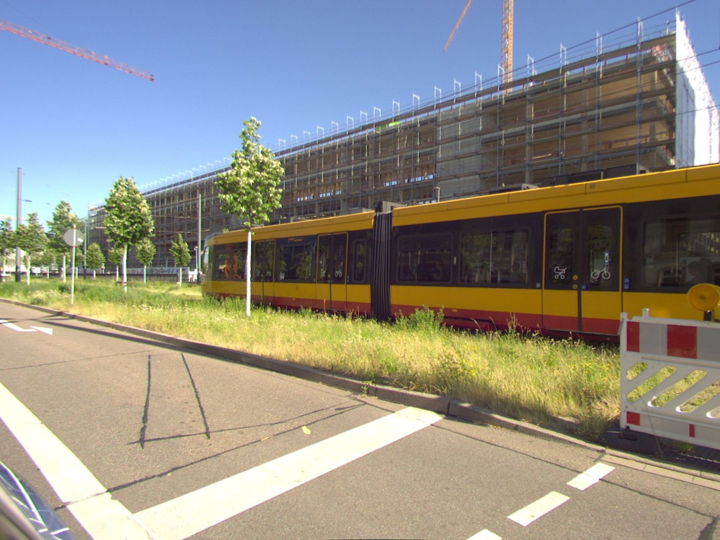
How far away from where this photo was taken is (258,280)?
17432 mm

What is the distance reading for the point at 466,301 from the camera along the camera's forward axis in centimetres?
1050

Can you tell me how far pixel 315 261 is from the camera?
1509cm

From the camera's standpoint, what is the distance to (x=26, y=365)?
6.97 m

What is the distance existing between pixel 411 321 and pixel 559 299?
123 inches

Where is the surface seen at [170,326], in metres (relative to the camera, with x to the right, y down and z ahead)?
(-4.16, 1.22, 10.12)

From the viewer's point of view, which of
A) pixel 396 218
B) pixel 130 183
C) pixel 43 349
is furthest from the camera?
pixel 130 183

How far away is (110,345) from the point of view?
28.6ft

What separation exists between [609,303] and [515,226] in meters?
2.51

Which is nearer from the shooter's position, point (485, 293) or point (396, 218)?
point (485, 293)

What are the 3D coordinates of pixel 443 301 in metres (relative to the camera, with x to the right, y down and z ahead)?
(2.08, 0.76, 11.02)

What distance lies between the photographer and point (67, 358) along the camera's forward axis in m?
7.44

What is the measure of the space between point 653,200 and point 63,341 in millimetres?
11541

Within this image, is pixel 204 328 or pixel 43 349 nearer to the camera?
pixel 43 349

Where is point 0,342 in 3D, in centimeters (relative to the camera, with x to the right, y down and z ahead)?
(-712, 139, 923)

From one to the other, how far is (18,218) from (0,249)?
476 centimetres

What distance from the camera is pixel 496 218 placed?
10.1 m

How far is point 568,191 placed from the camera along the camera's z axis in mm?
8858

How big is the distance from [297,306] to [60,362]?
887 centimetres

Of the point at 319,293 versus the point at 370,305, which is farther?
the point at 319,293

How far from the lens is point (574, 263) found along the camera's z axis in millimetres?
8697

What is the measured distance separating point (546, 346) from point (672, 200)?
3245 millimetres

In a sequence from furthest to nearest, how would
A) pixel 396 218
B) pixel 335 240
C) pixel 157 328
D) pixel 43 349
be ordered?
pixel 335 240 → pixel 396 218 → pixel 157 328 → pixel 43 349
